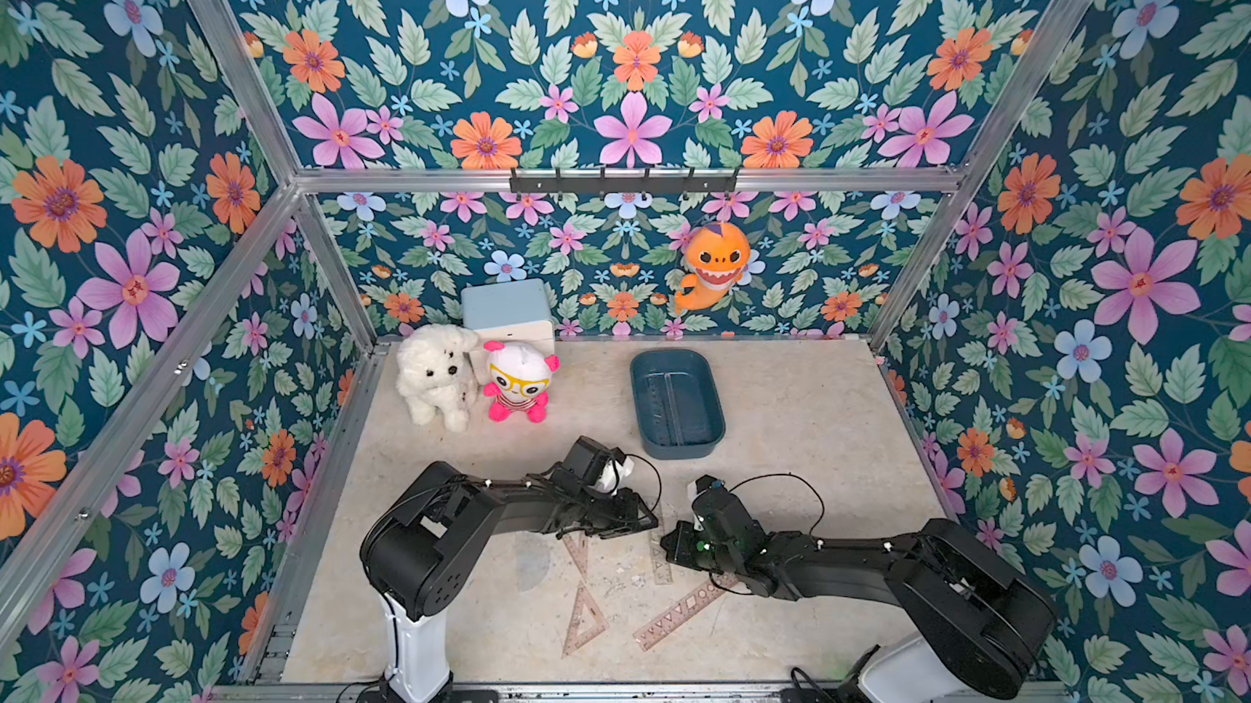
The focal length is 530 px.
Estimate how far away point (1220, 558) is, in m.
0.59
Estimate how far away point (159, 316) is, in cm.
70.4
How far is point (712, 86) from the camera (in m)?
0.85
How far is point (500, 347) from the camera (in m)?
0.97
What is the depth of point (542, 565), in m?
0.90
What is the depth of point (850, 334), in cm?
125.5
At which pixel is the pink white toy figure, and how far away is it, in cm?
(519, 375), 96.0 cm
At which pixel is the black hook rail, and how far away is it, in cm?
(521, 181), 93.7 cm
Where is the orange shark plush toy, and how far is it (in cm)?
(716, 255), 99.0 cm
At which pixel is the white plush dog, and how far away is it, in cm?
(434, 375), 95.1 cm
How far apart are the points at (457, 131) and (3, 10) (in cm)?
51.9
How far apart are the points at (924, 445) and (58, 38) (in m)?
1.45
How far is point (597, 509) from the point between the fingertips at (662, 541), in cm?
16.4
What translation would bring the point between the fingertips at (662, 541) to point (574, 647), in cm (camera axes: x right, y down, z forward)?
-14.8, 13.3, -9.9
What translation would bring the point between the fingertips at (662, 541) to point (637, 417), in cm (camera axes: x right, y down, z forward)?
-3.5, -20.8, 10.3
